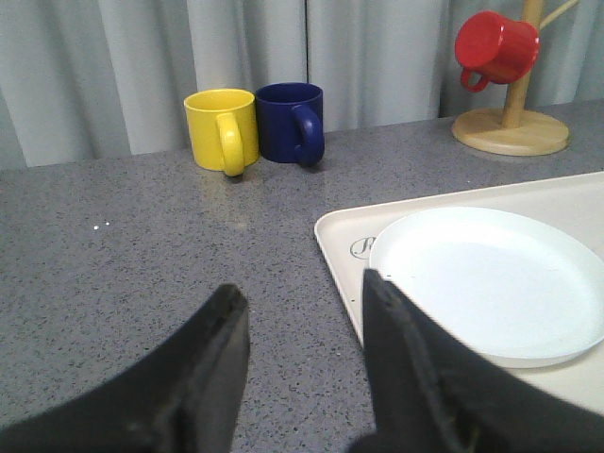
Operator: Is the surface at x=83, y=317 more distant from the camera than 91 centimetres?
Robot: no
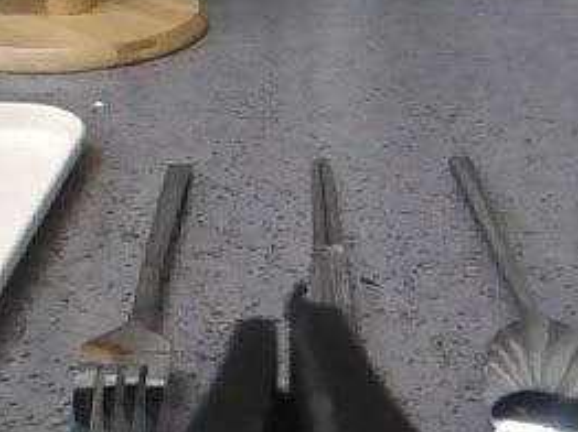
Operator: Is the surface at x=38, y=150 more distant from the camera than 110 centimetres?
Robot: no
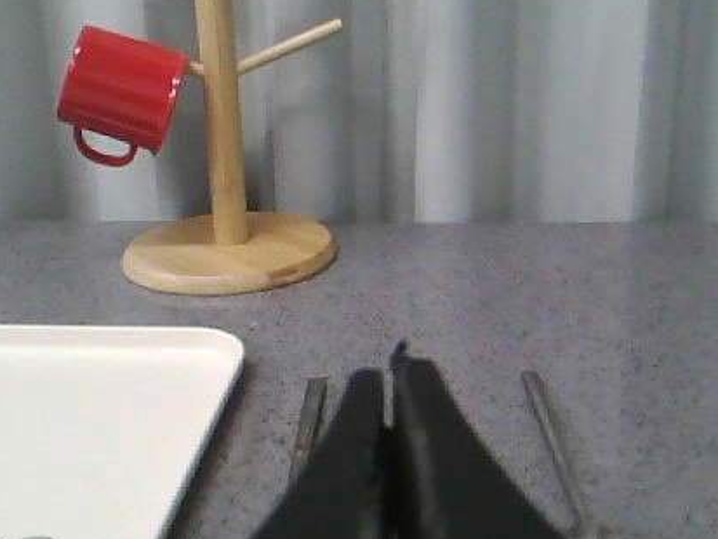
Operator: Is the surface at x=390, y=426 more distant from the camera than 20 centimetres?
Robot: no
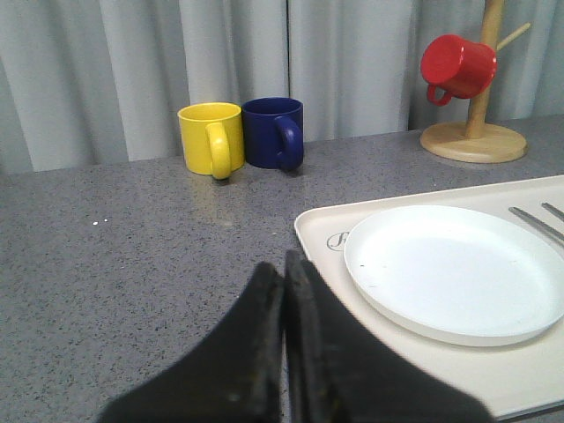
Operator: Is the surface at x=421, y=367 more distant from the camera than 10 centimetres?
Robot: yes
